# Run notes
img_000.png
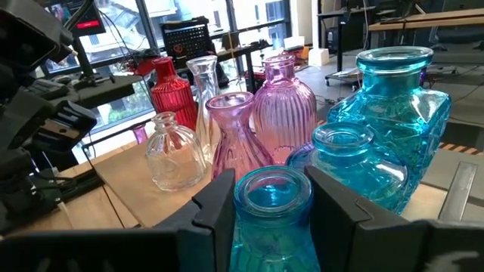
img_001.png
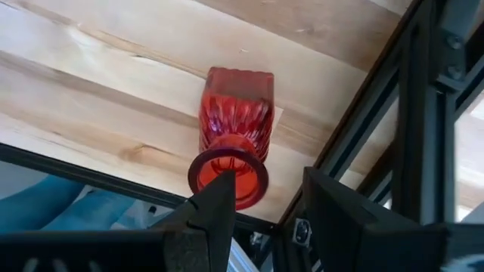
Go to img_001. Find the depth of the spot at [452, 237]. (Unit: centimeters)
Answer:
3.7
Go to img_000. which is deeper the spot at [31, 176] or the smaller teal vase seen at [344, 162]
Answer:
spot at [31, 176]
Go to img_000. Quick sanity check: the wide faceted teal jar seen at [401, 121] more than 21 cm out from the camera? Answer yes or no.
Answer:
No.
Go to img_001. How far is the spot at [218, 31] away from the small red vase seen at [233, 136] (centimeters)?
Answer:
9.8
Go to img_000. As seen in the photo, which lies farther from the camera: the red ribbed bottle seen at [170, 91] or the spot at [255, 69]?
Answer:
spot at [255, 69]
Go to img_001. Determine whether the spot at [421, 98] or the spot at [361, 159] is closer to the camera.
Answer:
spot at [421, 98]
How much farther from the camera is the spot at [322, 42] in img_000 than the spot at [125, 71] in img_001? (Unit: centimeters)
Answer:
441.4
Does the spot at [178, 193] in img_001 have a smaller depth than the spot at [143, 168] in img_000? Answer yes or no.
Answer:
Yes.
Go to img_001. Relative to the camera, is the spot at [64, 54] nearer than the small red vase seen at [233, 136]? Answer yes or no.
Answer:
No.
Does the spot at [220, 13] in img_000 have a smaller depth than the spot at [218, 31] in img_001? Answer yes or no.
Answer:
No.
